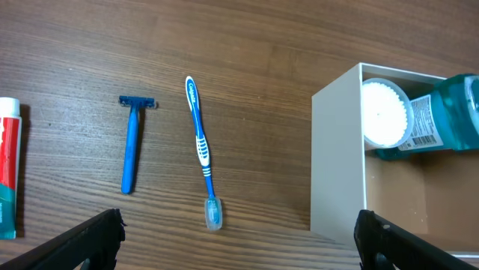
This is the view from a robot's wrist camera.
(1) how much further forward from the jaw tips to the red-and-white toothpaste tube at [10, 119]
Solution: 16.1 centimeters
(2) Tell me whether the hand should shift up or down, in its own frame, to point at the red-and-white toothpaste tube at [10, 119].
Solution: down
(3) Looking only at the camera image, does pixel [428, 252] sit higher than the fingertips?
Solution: no
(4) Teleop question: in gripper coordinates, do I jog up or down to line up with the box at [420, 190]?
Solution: down
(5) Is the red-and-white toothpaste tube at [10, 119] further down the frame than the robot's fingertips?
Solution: no
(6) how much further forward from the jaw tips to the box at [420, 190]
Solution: 21.1 centimeters
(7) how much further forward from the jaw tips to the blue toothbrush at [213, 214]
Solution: 13.3 centimeters
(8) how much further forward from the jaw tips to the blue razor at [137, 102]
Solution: 20.2 centimeters
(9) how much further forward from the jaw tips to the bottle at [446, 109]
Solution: 16.4 centimeters
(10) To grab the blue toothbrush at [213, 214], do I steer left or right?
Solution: left
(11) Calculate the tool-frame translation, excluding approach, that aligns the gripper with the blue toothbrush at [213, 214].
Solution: 2.8 centimeters to the left, 12.5 centimeters down
